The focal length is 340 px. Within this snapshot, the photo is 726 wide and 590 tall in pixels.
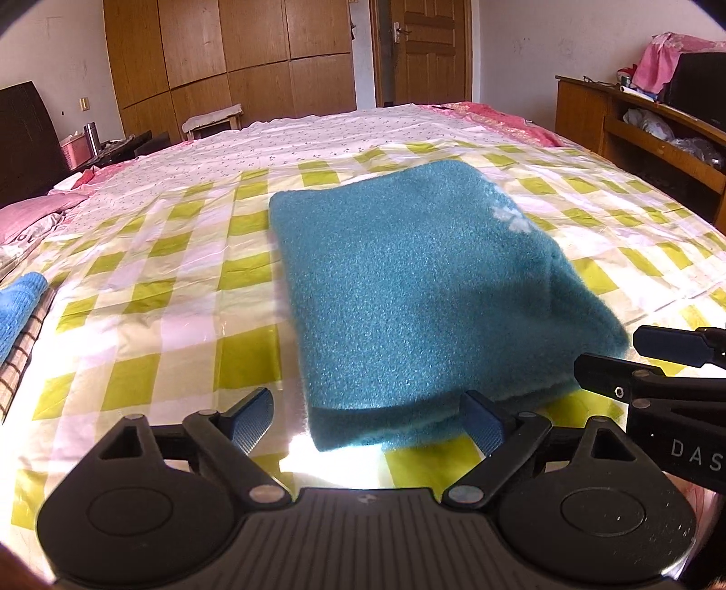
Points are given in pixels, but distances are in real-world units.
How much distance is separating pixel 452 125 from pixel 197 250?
0.815m

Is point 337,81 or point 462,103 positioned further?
point 337,81

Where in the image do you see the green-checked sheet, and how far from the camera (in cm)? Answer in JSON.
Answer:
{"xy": [181, 290], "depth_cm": 31.1}

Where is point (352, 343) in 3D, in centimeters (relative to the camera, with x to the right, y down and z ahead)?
(-0.7, 1.4, 17.5)

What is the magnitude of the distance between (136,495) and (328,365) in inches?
4.89

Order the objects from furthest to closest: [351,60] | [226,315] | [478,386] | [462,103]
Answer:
[351,60], [462,103], [226,315], [478,386]

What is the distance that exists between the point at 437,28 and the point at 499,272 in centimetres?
301.5

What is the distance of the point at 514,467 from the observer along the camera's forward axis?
0.219 feet

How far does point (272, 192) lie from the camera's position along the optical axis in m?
0.472

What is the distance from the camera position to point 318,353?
0.579 feet

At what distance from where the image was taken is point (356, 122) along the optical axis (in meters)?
0.865

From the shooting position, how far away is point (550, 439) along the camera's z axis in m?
0.082

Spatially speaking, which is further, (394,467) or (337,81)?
(337,81)

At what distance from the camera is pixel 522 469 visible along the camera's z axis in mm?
68

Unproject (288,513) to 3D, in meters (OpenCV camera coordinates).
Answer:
(-0.014, 0.037, 0.054)

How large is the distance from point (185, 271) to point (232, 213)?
136 mm

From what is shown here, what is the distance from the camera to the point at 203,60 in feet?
5.057

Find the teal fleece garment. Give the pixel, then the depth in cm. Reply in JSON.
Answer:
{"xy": [408, 290], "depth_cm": 19.5}

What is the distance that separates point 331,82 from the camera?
1891mm
